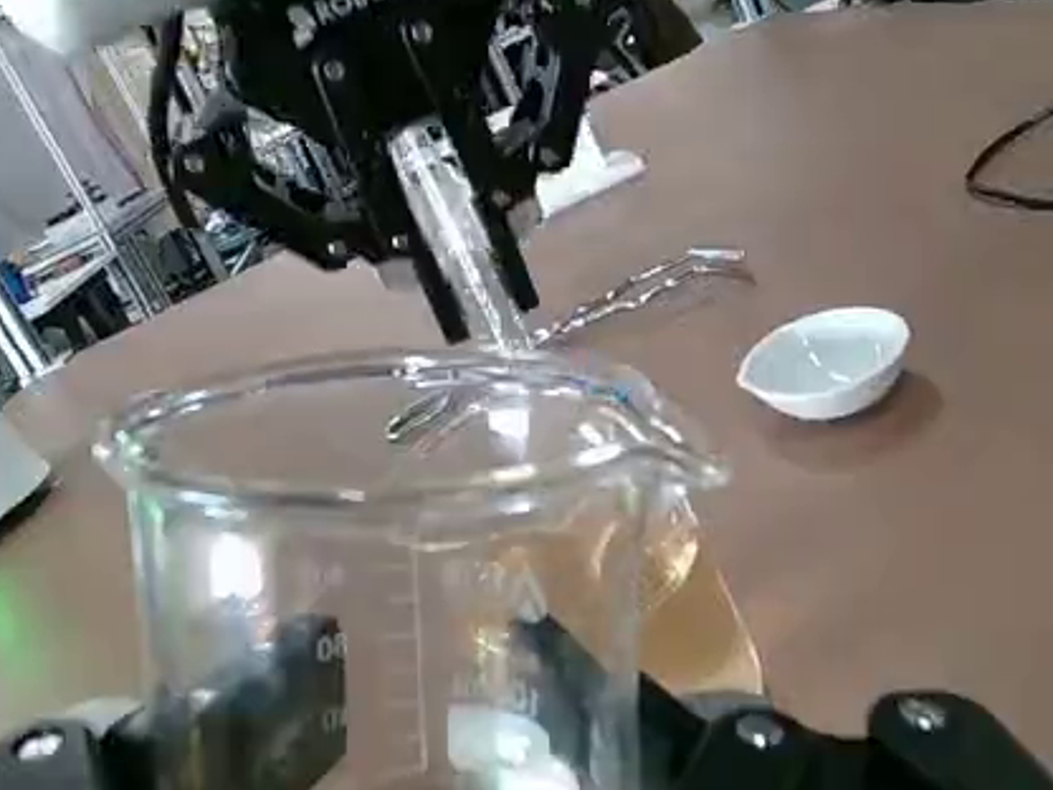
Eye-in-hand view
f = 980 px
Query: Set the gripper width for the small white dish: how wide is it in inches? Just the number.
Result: 2.6
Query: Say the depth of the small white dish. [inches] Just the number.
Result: 15.5
